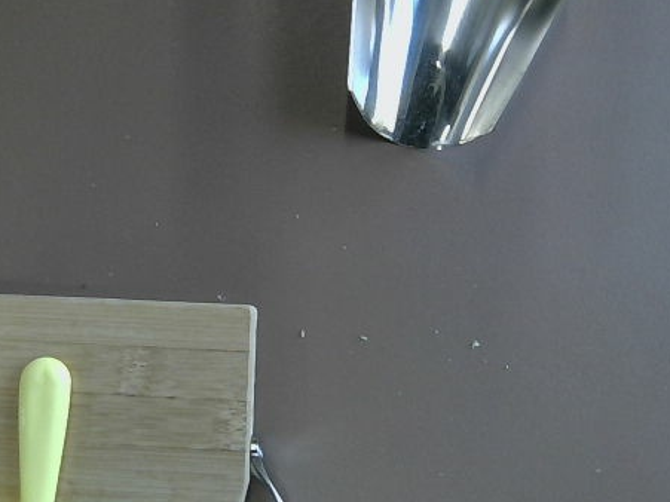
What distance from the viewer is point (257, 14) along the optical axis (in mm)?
330

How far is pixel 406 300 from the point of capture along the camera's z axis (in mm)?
326

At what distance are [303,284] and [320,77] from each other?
9.9 centimetres

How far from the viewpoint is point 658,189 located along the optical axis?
1.077 ft

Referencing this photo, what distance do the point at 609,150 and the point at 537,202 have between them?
4.2 cm

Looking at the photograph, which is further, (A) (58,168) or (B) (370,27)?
(A) (58,168)

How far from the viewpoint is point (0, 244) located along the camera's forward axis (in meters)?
0.325

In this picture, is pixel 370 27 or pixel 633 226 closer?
pixel 370 27

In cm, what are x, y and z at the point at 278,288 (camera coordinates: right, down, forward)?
(-2.7, 1.8, 32.5)

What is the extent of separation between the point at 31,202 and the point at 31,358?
0.076 m

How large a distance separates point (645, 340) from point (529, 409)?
0.204 ft

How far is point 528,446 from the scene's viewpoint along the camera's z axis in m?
0.324

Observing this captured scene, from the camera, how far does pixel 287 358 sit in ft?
1.062

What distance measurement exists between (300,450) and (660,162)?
21.5 cm

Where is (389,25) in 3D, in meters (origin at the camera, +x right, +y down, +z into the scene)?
(0.024, -0.100, 0.308)

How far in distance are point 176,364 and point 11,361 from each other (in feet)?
0.249

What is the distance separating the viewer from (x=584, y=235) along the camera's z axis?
12.89 inches

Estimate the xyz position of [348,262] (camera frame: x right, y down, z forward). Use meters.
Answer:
(0.006, 0.005, 0.326)

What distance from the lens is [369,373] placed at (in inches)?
12.76

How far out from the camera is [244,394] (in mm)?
308

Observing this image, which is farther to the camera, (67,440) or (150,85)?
(150,85)
